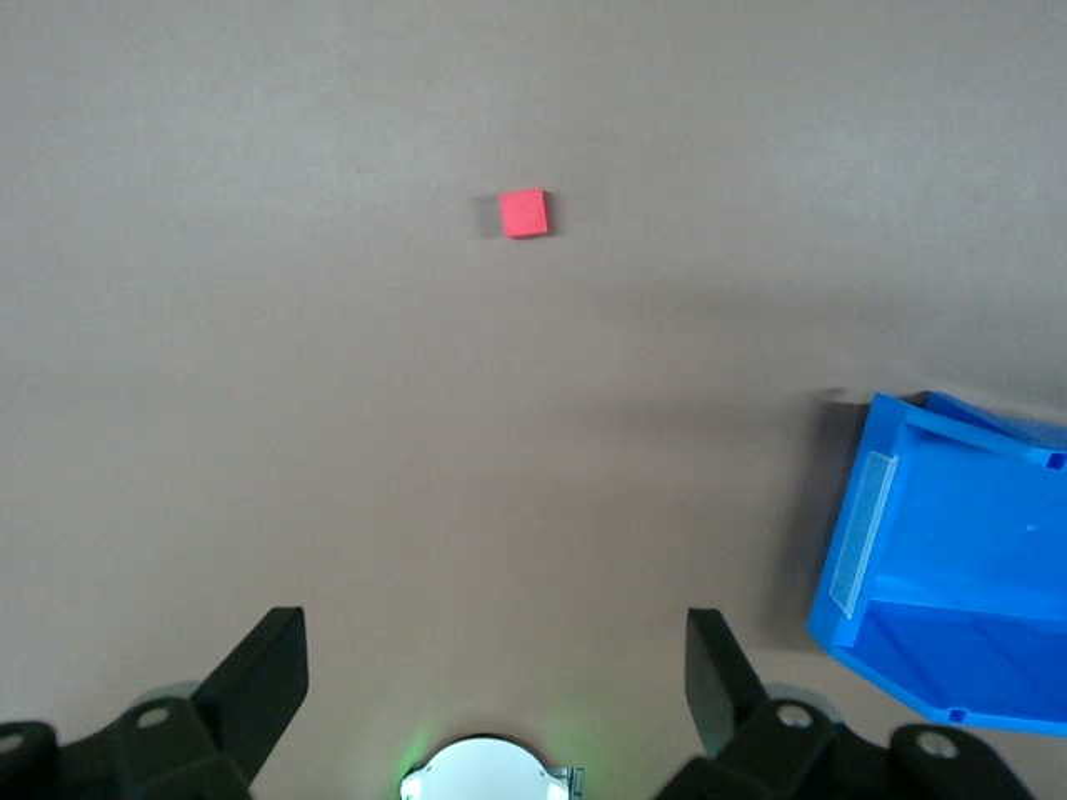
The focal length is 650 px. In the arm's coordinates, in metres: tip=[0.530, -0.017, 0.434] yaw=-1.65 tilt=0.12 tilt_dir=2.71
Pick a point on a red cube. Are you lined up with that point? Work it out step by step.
Red cube: at (524, 215)
Spot straight below the gripper: (546, 380)
Gap right in the picture ≈ -0.014 m
Gap up in the picture ≈ 0.142 m
Picture right, in the arm's axes = (cos(yaw), sin(yaw)) = (cos(-1.65), sin(-1.65)) = (-0.079, -0.997)
Picture up, in the arm's axes = (-sin(yaw), cos(yaw)) = (0.997, -0.079)
Move = gap right * picture right + gap up * picture up = -0.014 * (-0.079, -0.997) + 0.142 * (0.997, -0.079) = (0.143, 0.003) m
New position = tip + move = (0.530, -0.017) + (0.143, 0.003) = (0.673, -0.014) m
Distance to move = sqrt(0.143^2 + 0.003^2) = 0.143 m
Lined up (within 0.02 m)? 0.143 >= 0.02, so no
